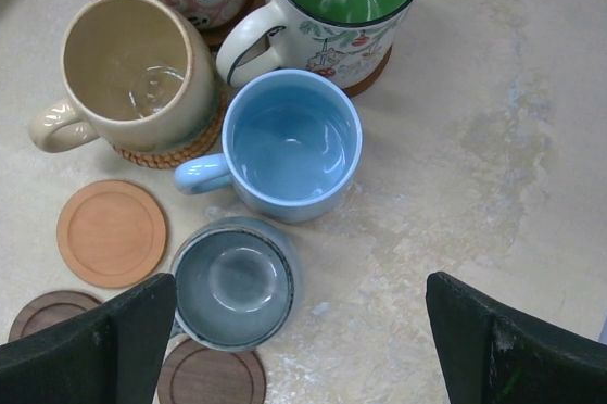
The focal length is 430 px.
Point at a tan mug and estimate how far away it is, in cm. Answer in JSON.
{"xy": [138, 68], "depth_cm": 33.0}
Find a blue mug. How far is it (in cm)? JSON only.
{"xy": [290, 153], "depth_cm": 35.9}
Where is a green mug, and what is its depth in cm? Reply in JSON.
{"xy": [329, 22], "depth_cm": 25.0}
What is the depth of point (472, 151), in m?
0.379
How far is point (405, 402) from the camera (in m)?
0.371
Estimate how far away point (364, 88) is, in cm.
36.8
